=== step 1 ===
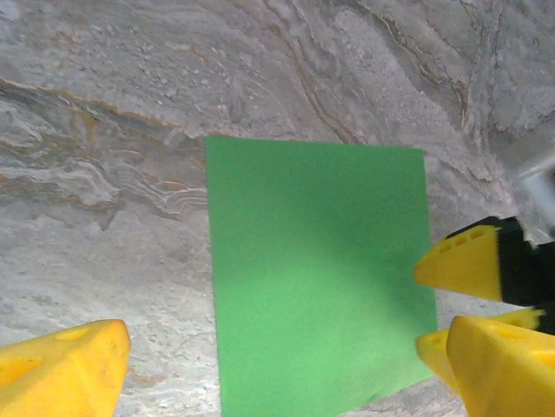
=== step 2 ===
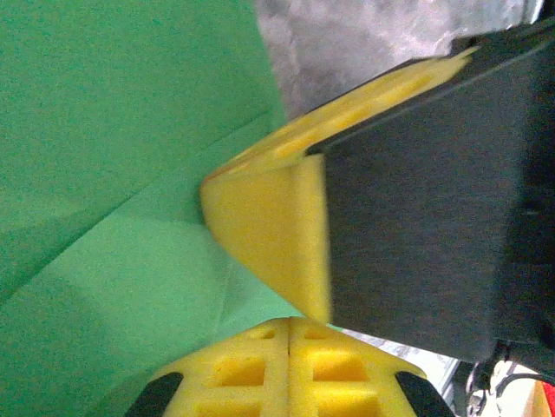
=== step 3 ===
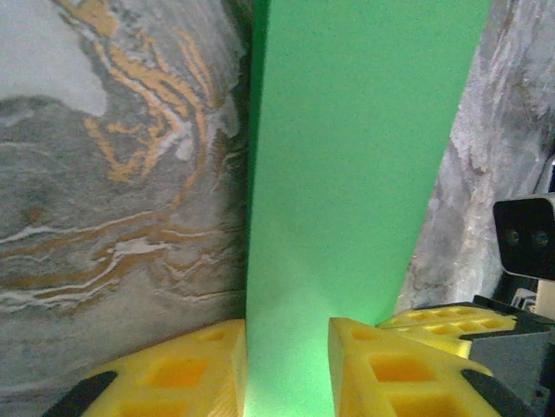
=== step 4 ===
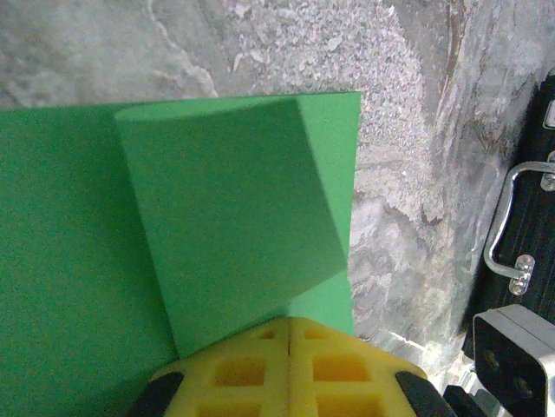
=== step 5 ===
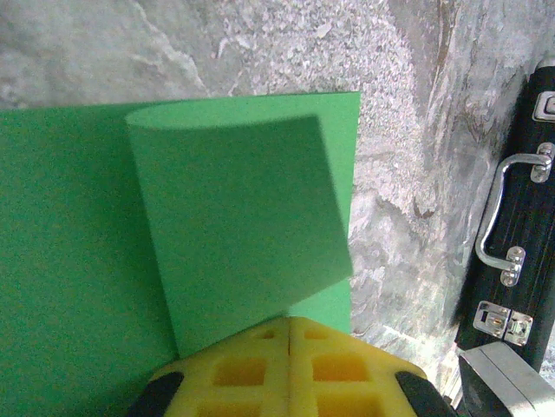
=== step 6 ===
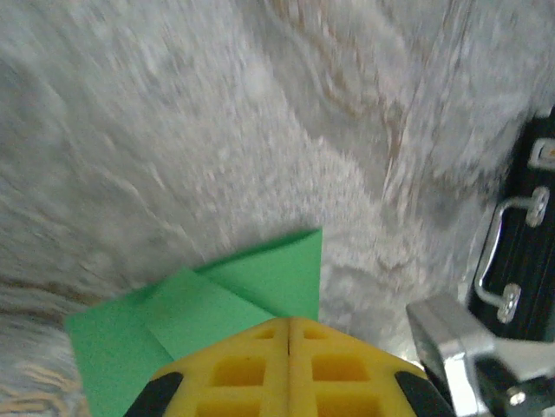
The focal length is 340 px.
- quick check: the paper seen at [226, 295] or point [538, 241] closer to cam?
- For the paper seen at [226, 295] versus point [538, 241], closer to the camera is the paper seen at [226, 295].
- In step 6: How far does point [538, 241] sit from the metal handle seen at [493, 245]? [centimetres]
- Measured point to point, the metal handle seen at [493, 245] and point [538, 241] are 3.7 cm apart.
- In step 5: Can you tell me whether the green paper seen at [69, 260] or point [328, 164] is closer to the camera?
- Measured from the camera, the closer of the green paper seen at [69, 260] and point [328, 164] is the green paper seen at [69, 260].
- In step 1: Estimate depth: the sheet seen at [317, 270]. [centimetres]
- Along the camera's viewing axis, the sheet seen at [317, 270] is 24.1 cm out.
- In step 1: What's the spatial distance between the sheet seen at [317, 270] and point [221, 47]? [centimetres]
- Straight-line distance, the sheet seen at [317, 270] to point [221, 47]: 16.1 cm.
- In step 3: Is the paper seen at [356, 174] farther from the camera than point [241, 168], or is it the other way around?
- Depth comparison of the paper seen at [356, 174] and point [241, 168]: the farther is the paper seen at [356, 174].
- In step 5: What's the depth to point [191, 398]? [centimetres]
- The z-distance from the camera to point [191, 398] is 5.7 cm.
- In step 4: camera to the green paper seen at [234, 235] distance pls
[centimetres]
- Measured from the camera, the green paper seen at [234, 235] is 6.9 cm away.
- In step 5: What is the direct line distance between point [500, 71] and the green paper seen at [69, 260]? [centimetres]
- Taking depth into account, point [500, 71] and the green paper seen at [69, 260] are 27.8 cm apart.
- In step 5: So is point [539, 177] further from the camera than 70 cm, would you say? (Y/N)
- N
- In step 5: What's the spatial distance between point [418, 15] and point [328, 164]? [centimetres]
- The vector from point [418, 15] to point [328, 164] has a length of 7.2 cm.
